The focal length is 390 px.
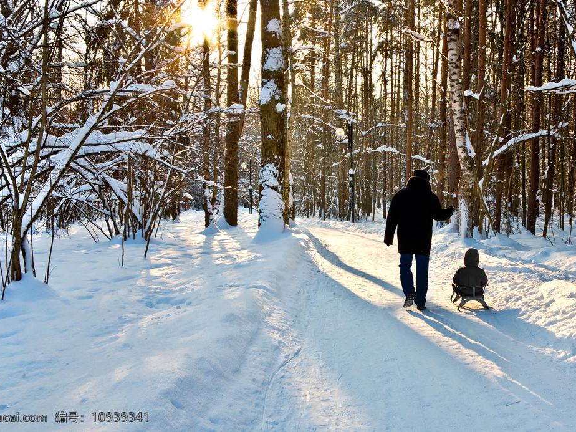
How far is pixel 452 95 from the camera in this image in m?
11.5

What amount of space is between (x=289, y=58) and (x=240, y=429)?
43.2ft

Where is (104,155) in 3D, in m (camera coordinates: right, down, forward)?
(-4.43, -1.45, 9.14)

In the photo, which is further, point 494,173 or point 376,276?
point 494,173

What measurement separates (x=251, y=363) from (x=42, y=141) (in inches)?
141

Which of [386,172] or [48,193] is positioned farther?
[386,172]

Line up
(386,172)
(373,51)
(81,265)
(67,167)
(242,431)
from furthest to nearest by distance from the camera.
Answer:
1. (386,172)
2. (373,51)
3. (81,265)
4. (67,167)
5. (242,431)

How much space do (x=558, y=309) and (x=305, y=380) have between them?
329 centimetres

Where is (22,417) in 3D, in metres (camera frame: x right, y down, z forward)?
(-1.62, 1.23, 2.31)

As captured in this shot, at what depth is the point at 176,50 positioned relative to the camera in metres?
5.59

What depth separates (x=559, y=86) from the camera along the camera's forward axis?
7.22 metres

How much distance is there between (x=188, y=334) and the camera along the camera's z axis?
12.3 feet

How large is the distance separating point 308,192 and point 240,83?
26.9 metres

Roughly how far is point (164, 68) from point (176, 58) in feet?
4.94

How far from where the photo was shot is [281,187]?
35.6 ft

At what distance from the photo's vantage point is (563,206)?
15971mm

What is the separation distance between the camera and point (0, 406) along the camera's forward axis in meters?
2.40

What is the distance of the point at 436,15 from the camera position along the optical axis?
19737mm

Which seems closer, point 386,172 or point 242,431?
point 242,431

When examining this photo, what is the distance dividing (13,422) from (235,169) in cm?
1124

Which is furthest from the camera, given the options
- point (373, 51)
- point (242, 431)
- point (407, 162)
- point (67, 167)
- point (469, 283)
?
point (373, 51)

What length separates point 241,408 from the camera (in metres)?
2.77

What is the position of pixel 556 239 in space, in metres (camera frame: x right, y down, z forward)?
(9.01, 0.78, 13.25)
